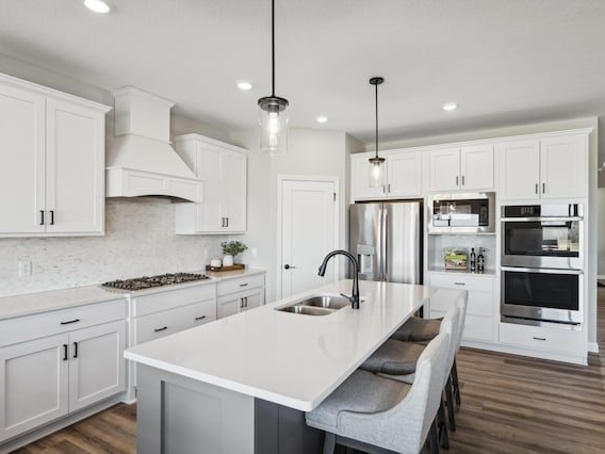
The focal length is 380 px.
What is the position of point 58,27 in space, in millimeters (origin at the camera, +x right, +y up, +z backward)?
(-1526, 1247, -2346)

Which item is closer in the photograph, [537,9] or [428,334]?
[537,9]

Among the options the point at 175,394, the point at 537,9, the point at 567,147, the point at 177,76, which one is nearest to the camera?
the point at 175,394

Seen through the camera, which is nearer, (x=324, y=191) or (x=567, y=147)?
(x=567, y=147)

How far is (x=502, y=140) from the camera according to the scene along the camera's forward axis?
13.6 feet

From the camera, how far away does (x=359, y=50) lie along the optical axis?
2.64 meters

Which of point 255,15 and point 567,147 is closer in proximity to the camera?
point 255,15

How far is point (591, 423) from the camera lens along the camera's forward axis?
2.66m

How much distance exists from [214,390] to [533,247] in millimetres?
3803

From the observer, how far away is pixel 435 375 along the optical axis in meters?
1.49

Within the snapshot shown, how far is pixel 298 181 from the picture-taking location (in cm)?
470

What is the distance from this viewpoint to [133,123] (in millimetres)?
3408

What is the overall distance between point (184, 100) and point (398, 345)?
2974mm

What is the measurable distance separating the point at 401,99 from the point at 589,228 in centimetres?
263

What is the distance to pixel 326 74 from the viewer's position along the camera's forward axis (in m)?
3.06

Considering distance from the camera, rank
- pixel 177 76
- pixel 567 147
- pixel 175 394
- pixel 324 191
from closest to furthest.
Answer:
pixel 175 394
pixel 177 76
pixel 567 147
pixel 324 191

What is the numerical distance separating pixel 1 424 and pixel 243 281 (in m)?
2.33

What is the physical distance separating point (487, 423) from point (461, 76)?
266 cm

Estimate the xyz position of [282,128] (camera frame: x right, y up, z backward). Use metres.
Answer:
(-0.11, 0.54, -2.05)

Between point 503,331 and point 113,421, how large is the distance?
3853 mm

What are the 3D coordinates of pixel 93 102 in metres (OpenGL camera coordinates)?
(-1.66, 0.98, -2.98)

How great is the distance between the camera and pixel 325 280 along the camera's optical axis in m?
4.71

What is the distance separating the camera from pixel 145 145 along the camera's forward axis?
3.44m
